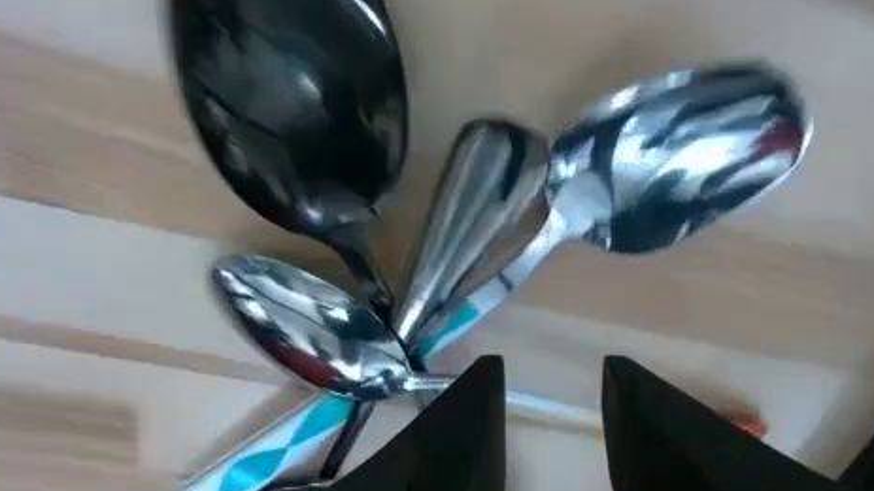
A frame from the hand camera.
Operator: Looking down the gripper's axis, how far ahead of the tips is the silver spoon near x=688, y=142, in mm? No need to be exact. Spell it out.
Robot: Thirty-one millimetres.
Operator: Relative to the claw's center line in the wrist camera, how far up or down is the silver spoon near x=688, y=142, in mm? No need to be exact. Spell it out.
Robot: Thirty-eight millimetres up.
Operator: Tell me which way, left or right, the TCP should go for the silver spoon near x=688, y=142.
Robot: Right.
